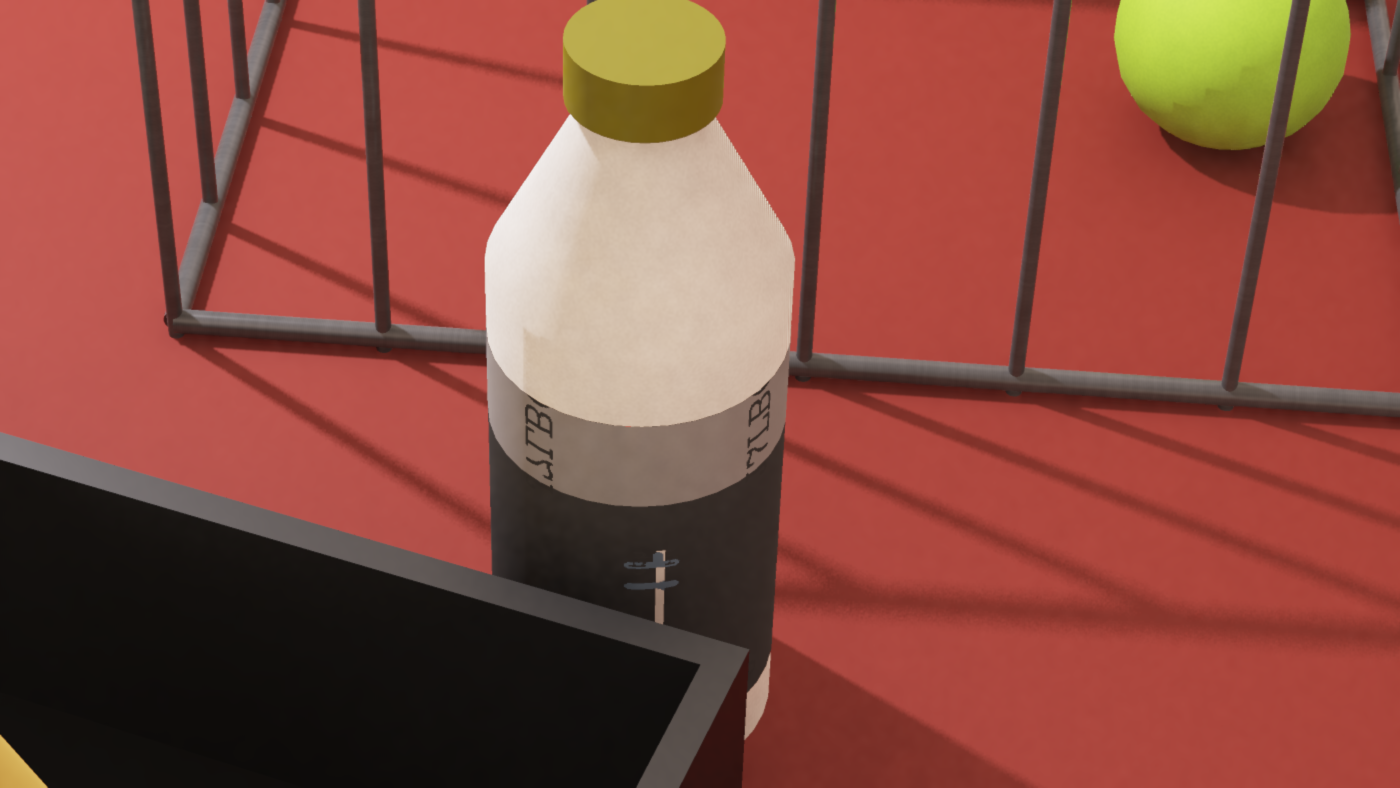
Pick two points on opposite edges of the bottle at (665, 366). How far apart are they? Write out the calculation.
Real size ≈ 5.9 cm
Edge pixels: (487, 357), (787, 373)
Size in the image = sqrt((787 - 487)^2 + (373 - 357)^2) = 300 px
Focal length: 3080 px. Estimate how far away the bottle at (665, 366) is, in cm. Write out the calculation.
Distance = focal length * real size / size in the image = 3080 * 5.9 / 300 = 60.6 cm
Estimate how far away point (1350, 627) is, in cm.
70.0
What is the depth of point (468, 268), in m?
0.79
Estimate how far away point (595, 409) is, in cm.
59.0
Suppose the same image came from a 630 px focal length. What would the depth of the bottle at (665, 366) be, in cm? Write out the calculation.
Distance = focal length * real size / size in the image = 630 * 5.9 / 300 = 12.4 cm
